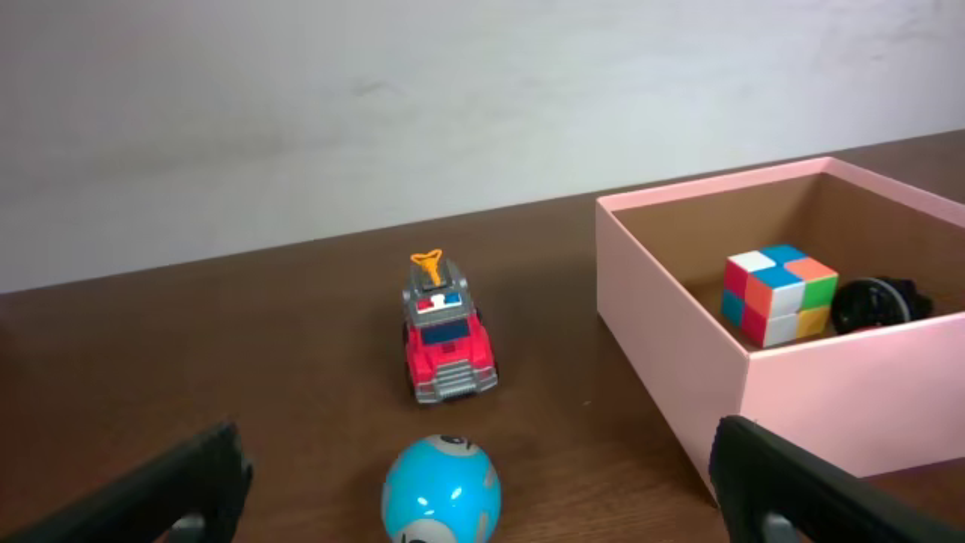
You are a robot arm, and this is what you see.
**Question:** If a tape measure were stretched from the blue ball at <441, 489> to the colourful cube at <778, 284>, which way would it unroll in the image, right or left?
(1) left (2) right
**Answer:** 2

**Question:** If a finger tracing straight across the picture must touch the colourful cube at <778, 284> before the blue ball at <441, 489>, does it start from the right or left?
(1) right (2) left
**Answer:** 1

